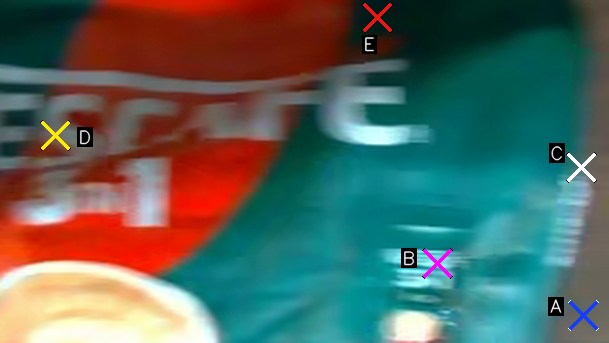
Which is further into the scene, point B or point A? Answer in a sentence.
Point A is farther.

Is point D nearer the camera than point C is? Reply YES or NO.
YES

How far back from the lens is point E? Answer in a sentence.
Its depth is about 6 inches.

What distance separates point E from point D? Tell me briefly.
~3 inches

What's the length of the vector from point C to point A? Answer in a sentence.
It comes to 2 inches.

